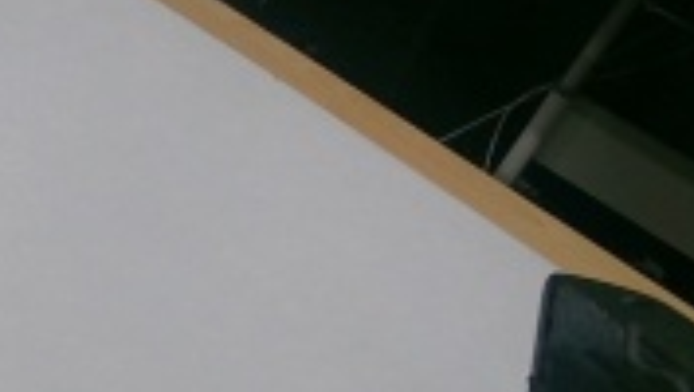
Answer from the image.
Input: In terms of distance from the camera, does pixel x=535, y=303 exceed pixel x=13, y=268?
Output: yes
Input: Given pixel x=9, y=33 and pixel x=535, y=92, return the one closer to the camera.
Output: pixel x=9, y=33
Input: Now find how far pixel x=268, y=386 is from pixel x=9, y=33. Roughly is fine.
Output: approximately 0.21 m
Input: Find the depth of pixel x=405, y=107. Roughly is fine.
Output: approximately 1.79 m
